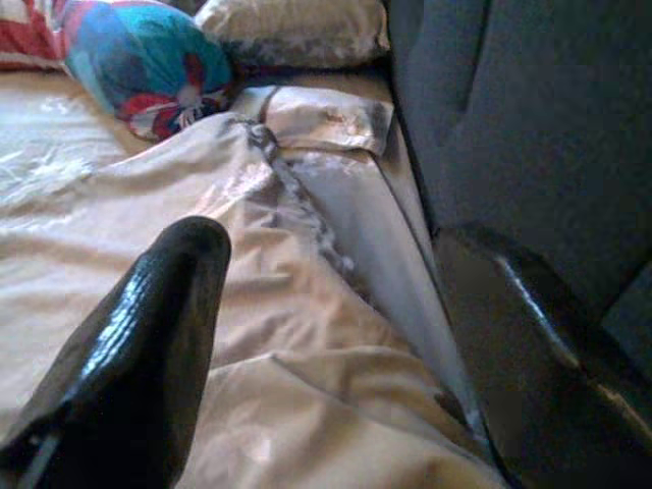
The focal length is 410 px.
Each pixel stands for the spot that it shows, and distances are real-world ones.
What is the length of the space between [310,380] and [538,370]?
0.204 m

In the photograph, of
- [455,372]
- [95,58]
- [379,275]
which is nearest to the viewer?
[455,372]

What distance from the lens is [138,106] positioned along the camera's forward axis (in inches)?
25.05

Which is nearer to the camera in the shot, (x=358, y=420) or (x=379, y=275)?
(x=358, y=420)

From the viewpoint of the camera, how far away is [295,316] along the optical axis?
0.293 meters

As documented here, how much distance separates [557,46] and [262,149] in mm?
324

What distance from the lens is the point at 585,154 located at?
20.0 centimetres

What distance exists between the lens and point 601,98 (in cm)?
18.7

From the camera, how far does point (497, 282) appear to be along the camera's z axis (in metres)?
0.075

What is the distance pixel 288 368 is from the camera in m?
0.257

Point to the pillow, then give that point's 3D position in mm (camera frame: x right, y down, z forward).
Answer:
[148, 66], at (-263, -261, 601)

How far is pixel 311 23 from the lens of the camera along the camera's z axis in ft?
2.423

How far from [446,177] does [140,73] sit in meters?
0.476

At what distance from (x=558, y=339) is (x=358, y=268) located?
0.421 meters

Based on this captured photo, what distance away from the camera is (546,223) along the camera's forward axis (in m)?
0.236

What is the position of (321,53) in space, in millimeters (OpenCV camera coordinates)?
(-7, -361, 775)

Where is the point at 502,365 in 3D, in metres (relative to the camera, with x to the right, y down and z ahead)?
(0.032, 0.022, 0.074)

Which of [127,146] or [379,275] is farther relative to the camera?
[127,146]
